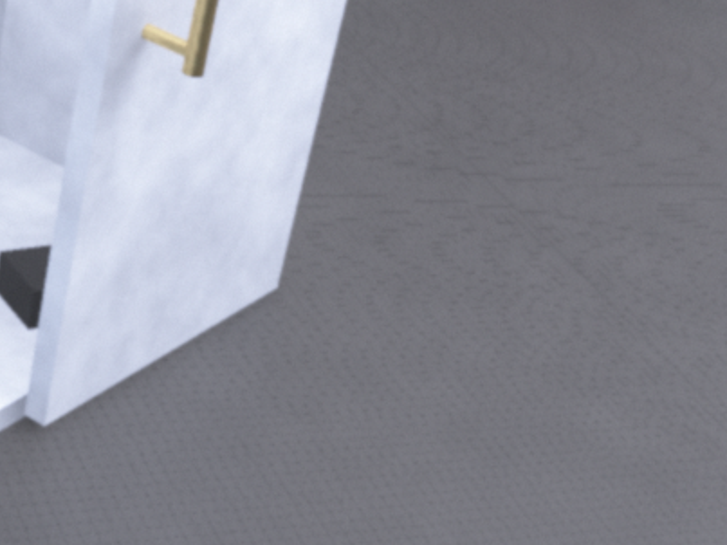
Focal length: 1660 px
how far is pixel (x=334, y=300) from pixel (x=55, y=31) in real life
25.4 centimeters

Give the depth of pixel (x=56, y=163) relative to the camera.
111.1 centimeters

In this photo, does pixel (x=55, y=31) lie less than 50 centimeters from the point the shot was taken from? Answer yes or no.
No

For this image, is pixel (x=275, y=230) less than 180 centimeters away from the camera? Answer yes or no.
Yes

